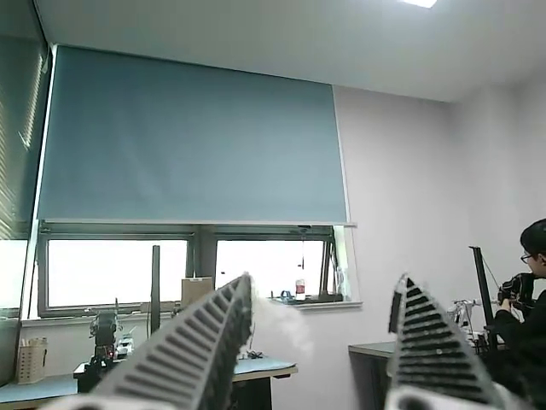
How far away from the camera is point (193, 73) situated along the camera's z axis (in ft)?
6.66

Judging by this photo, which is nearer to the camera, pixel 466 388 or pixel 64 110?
pixel 466 388

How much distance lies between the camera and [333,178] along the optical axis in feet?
7.03

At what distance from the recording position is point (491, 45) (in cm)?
202.7

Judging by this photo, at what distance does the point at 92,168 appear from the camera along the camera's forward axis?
175.1cm

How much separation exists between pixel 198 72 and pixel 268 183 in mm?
692

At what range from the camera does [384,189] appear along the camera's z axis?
2249mm

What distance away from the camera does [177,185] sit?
1.85 meters

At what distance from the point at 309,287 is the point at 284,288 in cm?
14.6

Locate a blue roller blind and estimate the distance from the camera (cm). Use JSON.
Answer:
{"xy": [188, 137], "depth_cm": 193.1}

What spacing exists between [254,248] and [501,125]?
5.448 ft

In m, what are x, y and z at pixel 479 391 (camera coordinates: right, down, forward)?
(0.042, 0.037, 0.075)

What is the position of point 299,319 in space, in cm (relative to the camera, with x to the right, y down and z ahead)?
(17.4, 59.2, 193.2)

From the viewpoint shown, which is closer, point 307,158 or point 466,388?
point 466,388

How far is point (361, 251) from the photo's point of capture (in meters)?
2.10

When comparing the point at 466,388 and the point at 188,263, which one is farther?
the point at 188,263

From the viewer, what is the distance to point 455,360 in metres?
0.08

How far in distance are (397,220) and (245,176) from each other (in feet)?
3.04
